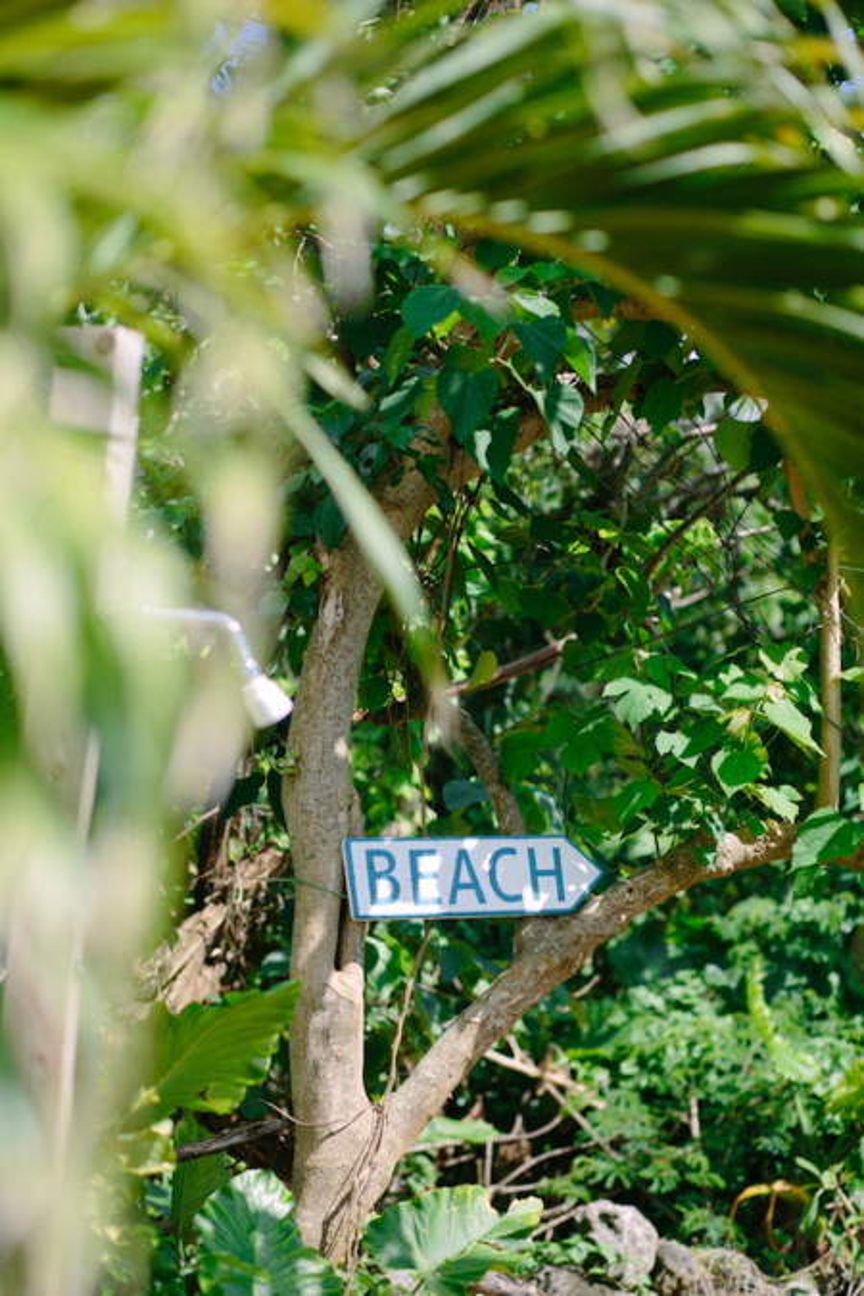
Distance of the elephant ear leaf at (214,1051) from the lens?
1.97 m
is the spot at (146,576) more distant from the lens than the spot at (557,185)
No
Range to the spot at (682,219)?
1.43 m
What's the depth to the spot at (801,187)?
1.44 m
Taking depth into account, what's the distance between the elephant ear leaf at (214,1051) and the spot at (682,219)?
1.33 m
